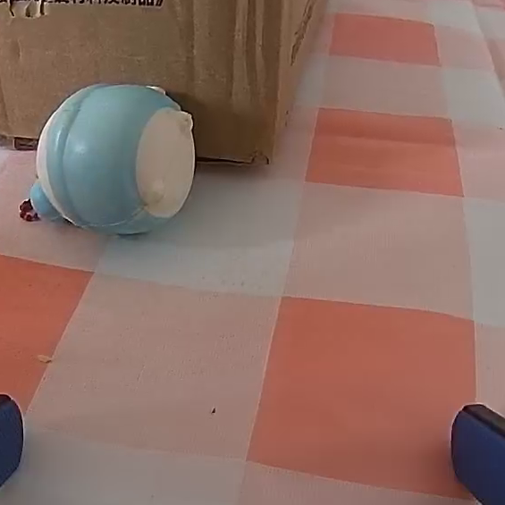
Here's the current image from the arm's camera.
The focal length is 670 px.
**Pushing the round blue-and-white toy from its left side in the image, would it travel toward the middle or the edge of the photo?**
The middle

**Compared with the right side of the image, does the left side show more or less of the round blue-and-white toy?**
More

